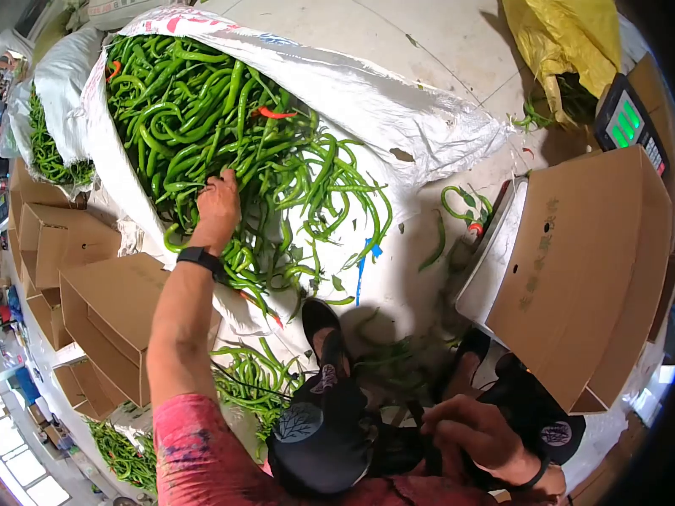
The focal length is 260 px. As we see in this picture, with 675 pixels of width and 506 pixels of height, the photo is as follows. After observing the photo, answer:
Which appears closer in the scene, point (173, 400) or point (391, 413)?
point (173, 400)

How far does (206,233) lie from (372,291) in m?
0.403

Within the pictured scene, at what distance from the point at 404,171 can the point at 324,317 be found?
0.385 metres

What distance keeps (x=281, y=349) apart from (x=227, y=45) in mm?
691

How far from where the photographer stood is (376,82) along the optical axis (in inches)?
11.09

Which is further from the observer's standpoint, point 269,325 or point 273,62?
point 269,325

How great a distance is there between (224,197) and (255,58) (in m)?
0.235

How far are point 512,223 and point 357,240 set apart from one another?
1.187ft

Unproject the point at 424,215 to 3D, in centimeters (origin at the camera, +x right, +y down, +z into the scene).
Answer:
(20.0, -8.2, 56.9)

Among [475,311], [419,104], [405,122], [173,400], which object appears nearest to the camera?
[173,400]

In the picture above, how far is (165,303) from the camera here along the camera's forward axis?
259 mm

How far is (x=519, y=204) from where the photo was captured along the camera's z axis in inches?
17.97

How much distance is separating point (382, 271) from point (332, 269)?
0.117m

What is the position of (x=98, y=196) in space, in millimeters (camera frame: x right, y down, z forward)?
(-885, -201, 647)

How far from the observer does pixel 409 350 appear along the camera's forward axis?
2.011 feet

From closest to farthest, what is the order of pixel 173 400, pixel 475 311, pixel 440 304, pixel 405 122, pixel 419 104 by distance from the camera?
pixel 173 400 → pixel 419 104 → pixel 405 122 → pixel 475 311 → pixel 440 304

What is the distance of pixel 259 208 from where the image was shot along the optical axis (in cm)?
55.8

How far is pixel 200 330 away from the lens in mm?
275

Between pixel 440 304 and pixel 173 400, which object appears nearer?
pixel 173 400

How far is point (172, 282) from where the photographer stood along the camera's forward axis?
0.923 feet

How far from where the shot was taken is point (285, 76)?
0.317m

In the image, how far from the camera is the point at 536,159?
51.3 centimetres

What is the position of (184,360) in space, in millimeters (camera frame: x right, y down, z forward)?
(-165, 124, 233)
